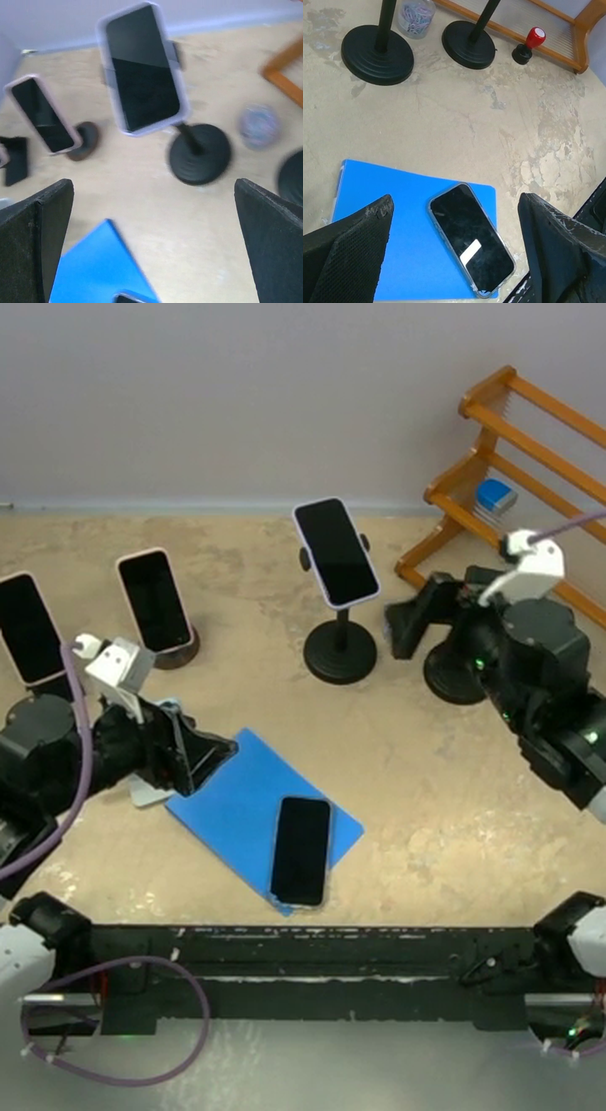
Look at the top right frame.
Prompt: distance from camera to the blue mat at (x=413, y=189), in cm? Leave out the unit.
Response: 37.8

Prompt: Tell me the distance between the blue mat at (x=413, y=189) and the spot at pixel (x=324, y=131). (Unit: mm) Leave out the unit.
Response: 141

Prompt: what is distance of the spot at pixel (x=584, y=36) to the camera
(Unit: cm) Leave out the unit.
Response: 66.0

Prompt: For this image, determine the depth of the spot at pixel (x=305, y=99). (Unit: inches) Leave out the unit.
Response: 15.1

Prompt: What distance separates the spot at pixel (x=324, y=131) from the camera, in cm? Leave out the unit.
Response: 37.6

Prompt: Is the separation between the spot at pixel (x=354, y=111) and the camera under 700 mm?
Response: yes

